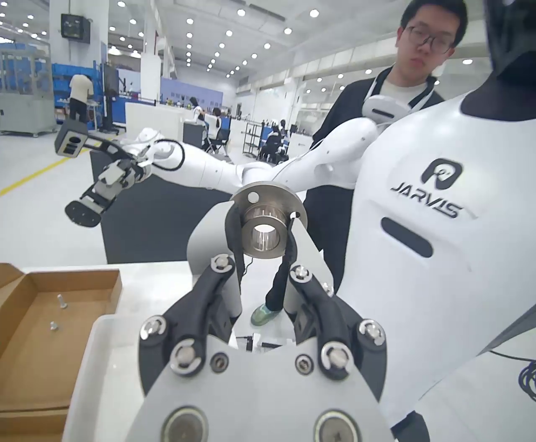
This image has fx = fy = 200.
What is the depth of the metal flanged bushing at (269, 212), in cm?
13.2
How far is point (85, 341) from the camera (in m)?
0.410
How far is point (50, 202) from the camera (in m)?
2.042
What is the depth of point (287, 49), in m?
5.701
